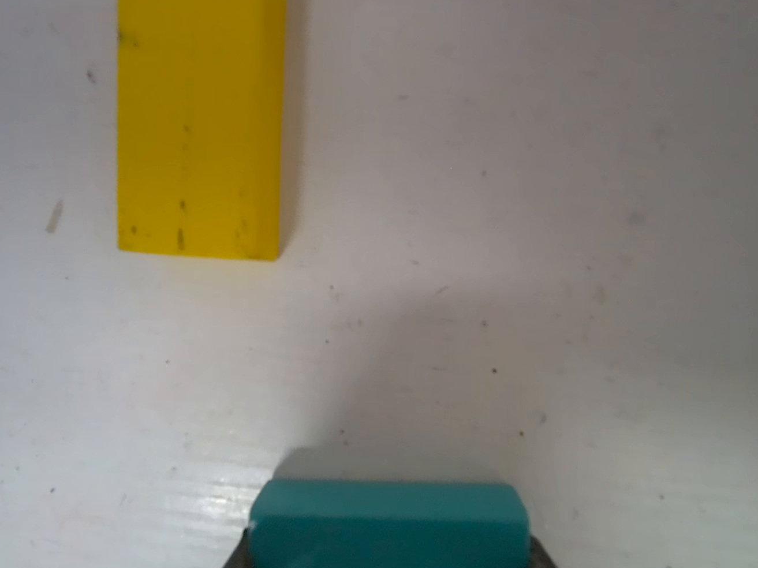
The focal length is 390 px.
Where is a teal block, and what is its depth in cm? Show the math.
Position in the image: (376, 560)
Edges: (251, 559), (527, 564)
Size in the image = √((527 - 251)² + (564 - 559)²) = 276 px
Actual size ≈ 5.7 cm
Depth = focal length × actual size / size in the image = 390 × 5.7 / 276 = 8.1 cm
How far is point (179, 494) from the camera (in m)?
0.094
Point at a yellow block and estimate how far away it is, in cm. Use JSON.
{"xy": [200, 45], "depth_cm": 7.2}
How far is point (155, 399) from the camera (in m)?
0.091
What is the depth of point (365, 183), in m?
0.085
